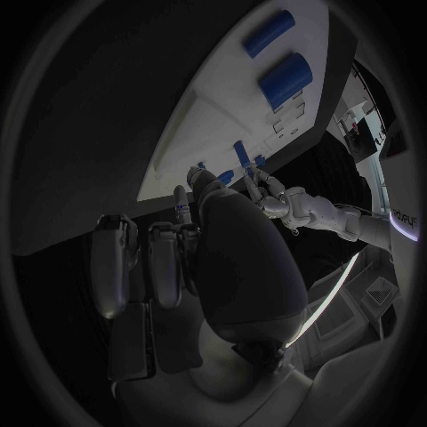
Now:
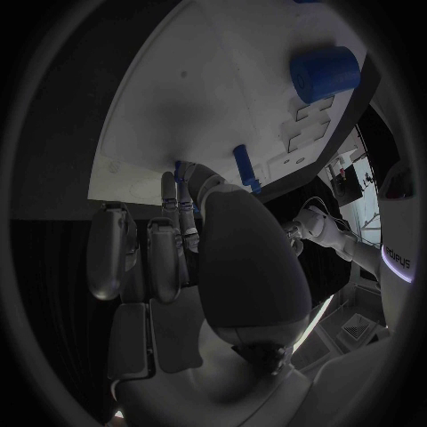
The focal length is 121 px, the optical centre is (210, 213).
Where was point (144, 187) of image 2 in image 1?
[177, 182]
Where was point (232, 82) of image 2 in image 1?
[223, 117]
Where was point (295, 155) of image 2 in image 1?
[286, 130]
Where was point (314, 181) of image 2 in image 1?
[326, 140]
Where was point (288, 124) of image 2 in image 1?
[270, 115]
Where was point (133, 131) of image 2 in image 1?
[175, 156]
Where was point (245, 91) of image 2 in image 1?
[233, 112]
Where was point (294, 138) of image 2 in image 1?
[276, 124]
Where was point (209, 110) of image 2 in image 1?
[214, 133]
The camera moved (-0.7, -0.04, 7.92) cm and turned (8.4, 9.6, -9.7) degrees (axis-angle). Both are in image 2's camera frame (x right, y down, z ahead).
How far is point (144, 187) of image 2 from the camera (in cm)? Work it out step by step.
Same point in image 1: (177, 182)
Lens distortion: too large to triangulate
Depth: about 16.4 cm
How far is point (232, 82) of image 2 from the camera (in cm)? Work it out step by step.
Same point in image 1: (223, 117)
Lens distortion: too large to triangulate
Depth: about 6.1 cm
